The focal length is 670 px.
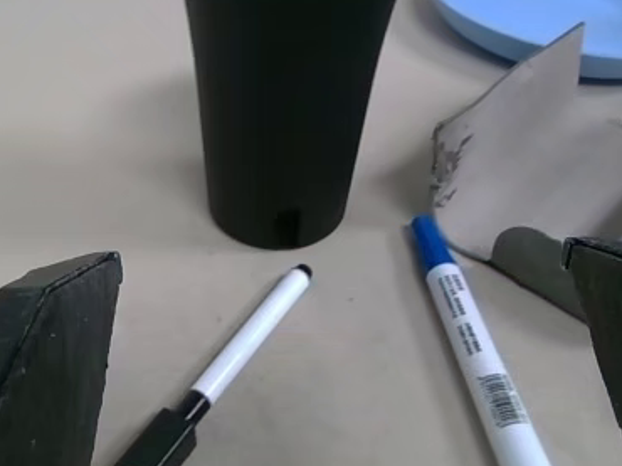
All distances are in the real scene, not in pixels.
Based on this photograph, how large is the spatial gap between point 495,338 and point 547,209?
8.3 cm

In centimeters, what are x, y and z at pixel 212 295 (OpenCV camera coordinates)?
(-3.7, 2.4, 25.2)

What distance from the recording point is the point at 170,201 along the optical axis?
28.8cm

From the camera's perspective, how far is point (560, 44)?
0.337m

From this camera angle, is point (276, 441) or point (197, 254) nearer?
point (276, 441)

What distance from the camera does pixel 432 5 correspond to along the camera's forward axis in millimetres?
469

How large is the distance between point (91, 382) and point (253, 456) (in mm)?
128

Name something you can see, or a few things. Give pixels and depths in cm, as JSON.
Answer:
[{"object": "black-capped marker", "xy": [219, 377], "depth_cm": 21.8}]

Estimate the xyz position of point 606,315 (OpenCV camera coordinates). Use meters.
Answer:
(0.041, 0.012, 0.095)

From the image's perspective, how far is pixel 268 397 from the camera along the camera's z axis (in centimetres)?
22.2

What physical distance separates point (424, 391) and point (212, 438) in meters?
0.073

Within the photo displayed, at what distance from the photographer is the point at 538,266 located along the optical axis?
25.9 centimetres

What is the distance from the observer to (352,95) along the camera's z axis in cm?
22.8

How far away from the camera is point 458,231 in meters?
0.286

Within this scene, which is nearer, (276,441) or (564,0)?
(276,441)

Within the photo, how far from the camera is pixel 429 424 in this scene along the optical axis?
0.221 m

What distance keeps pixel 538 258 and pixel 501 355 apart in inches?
1.62

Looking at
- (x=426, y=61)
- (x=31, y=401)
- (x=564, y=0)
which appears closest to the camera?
(x=31, y=401)
